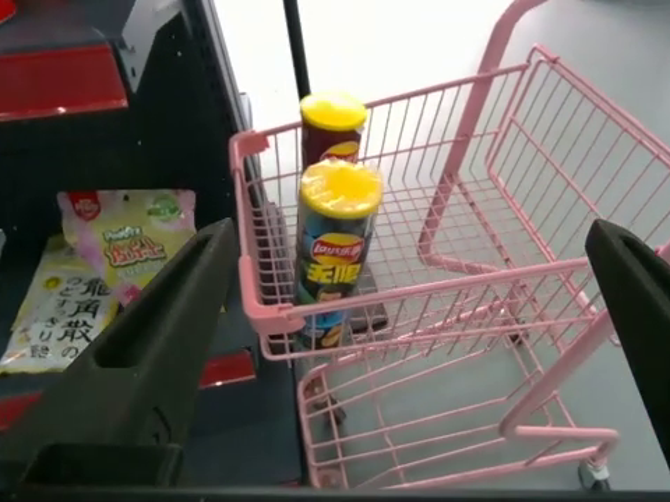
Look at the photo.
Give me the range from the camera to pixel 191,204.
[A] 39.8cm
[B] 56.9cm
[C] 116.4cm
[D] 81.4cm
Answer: [B] 56.9cm
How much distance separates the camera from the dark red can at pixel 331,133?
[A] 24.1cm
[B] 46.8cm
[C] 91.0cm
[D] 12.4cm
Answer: [B] 46.8cm
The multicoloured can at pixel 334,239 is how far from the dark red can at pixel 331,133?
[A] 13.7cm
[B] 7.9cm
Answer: [A] 13.7cm
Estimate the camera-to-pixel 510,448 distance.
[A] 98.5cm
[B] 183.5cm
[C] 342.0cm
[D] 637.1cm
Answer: [A] 98.5cm
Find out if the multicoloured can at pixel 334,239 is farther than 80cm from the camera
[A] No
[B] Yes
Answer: [A] No
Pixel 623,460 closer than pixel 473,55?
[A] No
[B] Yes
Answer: [B] Yes
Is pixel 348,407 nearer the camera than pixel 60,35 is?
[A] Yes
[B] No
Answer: [B] No
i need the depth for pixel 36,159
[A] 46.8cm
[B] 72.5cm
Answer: [B] 72.5cm
